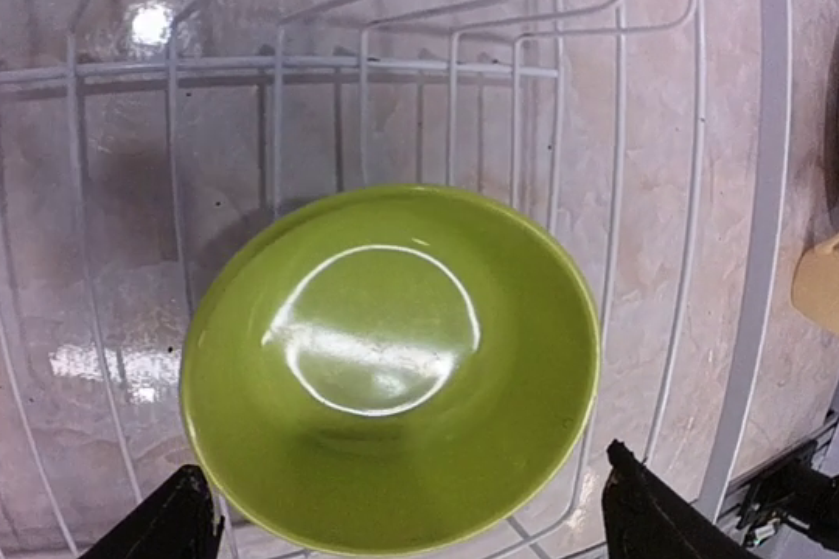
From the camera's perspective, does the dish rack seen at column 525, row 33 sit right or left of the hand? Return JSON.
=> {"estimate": "right"}
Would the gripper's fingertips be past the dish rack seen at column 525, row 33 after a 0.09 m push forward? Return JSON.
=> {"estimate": false}
